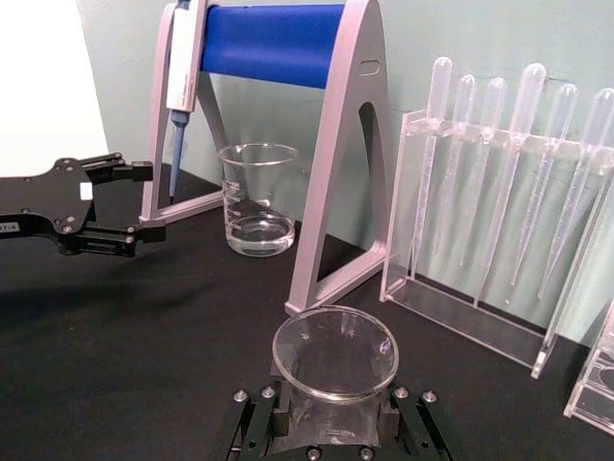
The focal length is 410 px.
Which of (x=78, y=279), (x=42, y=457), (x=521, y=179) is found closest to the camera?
(x=42, y=457)

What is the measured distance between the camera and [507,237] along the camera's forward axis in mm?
374

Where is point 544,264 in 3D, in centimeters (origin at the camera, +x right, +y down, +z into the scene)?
(21.3, 3.0, 35.9)

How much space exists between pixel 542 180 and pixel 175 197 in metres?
0.508

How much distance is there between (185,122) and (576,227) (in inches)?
15.49

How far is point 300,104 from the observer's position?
511 mm

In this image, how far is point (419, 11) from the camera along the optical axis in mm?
368

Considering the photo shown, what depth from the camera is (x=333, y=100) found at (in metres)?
0.328

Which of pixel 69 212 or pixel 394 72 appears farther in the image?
pixel 394 72

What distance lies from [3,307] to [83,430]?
19.1 cm

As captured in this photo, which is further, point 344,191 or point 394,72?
point 344,191

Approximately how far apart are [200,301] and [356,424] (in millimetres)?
291

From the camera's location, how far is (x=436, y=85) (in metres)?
0.320

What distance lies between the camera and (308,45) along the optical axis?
1.143ft

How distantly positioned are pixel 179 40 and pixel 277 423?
411mm

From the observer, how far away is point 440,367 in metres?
0.330

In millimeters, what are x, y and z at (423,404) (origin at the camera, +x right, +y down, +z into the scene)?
(40, 60, 137)

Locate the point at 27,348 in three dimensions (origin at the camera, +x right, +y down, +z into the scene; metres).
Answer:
(-0.235, 0.100, 0.342)

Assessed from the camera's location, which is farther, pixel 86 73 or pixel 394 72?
pixel 86 73

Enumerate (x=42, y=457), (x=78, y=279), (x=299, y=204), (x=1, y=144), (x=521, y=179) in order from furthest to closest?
(x=1, y=144) > (x=299, y=204) > (x=78, y=279) > (x=521, y=179) > (x=42, y=457)

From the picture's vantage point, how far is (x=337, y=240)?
52.5cm

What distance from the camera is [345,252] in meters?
0.499

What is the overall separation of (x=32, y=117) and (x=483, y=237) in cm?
91.6
